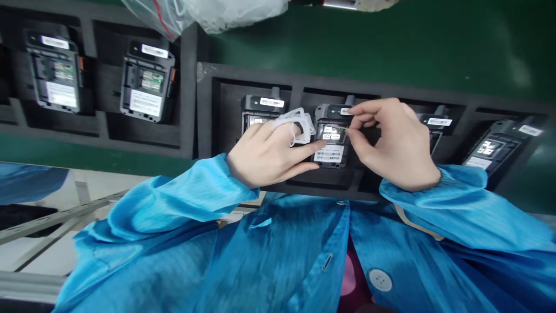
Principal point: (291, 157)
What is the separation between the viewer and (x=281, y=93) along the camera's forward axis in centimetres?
18.8

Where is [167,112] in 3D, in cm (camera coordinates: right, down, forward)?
(-17.5, -8.4, 19.2)

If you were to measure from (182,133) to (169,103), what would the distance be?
2.17 inches

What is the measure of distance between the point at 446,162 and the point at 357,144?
194mm

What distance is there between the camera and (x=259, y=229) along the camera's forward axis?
19.2cm

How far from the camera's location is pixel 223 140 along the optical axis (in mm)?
215

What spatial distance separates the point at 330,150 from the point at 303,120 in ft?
0.308

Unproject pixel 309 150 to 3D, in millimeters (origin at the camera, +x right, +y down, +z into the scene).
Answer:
(24, -13, 168)

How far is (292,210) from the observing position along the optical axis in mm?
244

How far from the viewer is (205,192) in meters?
0.149

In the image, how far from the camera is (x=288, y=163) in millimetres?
153

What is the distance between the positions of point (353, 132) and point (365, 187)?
4.74 inches

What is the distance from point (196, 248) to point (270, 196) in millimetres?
209

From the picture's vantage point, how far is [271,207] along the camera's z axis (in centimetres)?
26.1

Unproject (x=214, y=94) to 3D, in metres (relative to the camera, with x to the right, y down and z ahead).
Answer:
(-0.102, -0.112, 0.182)

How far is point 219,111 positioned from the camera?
0.201m

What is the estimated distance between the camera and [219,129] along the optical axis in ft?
0.694
